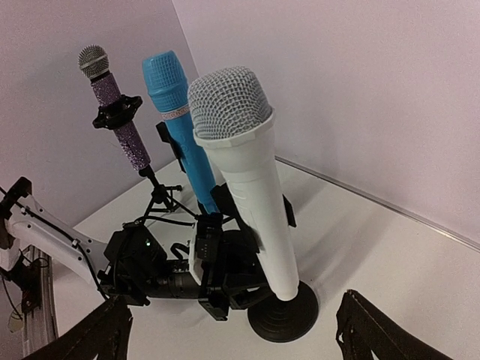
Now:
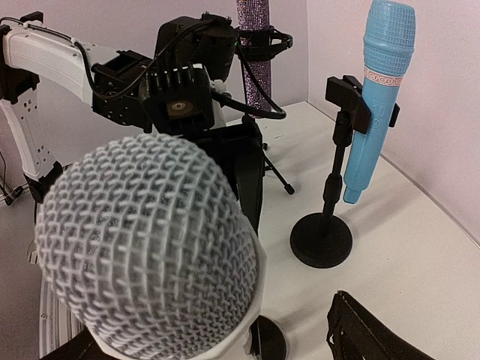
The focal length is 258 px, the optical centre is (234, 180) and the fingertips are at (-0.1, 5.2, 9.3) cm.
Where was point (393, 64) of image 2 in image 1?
[171, 101]
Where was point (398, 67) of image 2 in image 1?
[177, 101]
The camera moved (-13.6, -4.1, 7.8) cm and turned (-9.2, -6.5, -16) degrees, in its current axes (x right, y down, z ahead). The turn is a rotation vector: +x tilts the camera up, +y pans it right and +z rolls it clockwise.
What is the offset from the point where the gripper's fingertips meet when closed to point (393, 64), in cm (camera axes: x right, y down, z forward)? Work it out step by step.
Match in image 1: (171, 101)
Lens distortion: too large to triangulate
Estimated depth ≈ 16.6 cm
Right of the camera ≈ 12.8 cm
Down from the camera ≈ -9.4 cm
Offset = (right, down, depth) − fingertips = (12.8, -9.4, 16.6) − (-0.1, 5.2, 9.3) = (12.9, -14.6, 7.3) cm
Between the fingers? no
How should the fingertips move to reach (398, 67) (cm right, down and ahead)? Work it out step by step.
Match in image 1: (177, 101)
Lens distortion: too large to triangulate
Estimated depth ≈ 16.8 cm
Right of the camera ≈ 13.4 cm
Down from the camera ≈ -9.2 cm
Offset = (right, down, depth) − fingertips = (13.4, -9.2, 16.8) − (-0.1, 5.2, 9.3) = (13.5, -14.4, 7.5) cm
Between the fingers? no
